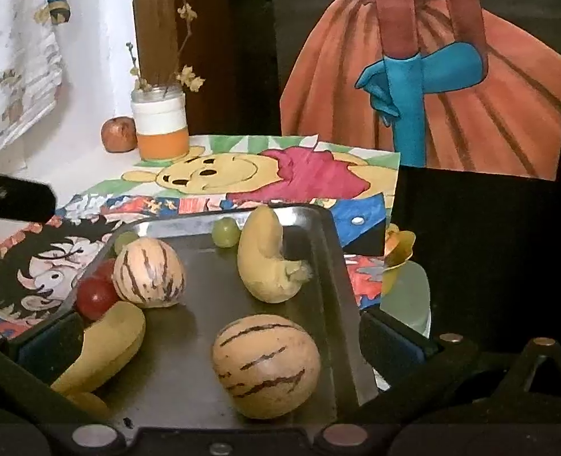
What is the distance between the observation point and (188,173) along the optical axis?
56.7 centimetres

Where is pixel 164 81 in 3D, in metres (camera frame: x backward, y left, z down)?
(-0.663, 0.188, -0.244)

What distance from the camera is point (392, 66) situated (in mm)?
755

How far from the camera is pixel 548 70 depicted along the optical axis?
662 mm

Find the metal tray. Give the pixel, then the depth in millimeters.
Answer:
[322,267], 317 millimeters

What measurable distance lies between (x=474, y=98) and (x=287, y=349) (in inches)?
28.50

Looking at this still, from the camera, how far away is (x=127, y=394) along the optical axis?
0.220 metres

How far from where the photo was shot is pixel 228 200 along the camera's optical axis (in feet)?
1.448

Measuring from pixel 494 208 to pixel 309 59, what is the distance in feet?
1.581

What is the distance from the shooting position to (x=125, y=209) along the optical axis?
45.3 cm

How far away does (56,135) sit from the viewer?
0.595 metres

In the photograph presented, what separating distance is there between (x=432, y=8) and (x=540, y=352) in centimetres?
77.4

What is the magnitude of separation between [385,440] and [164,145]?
1.952 feet

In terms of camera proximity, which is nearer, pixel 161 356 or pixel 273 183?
pixel 161 356

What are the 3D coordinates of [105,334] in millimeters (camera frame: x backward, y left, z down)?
(-229, 100, 63)

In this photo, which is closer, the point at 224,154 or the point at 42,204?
the point at 42,204

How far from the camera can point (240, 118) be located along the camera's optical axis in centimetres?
89.6
